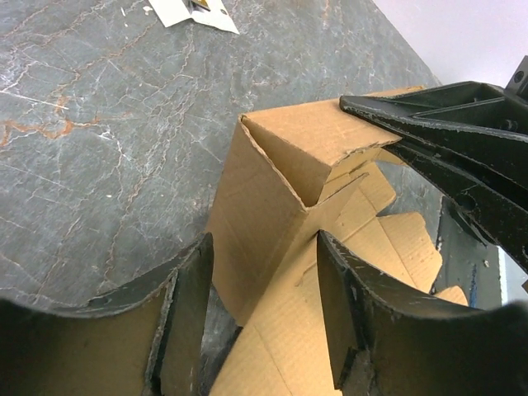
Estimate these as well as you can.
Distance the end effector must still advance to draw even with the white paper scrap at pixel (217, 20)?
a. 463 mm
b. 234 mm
b.
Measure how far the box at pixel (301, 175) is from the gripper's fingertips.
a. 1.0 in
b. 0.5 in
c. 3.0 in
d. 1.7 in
d.
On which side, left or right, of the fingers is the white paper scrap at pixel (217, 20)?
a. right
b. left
b.
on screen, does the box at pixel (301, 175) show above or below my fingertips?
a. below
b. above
b.
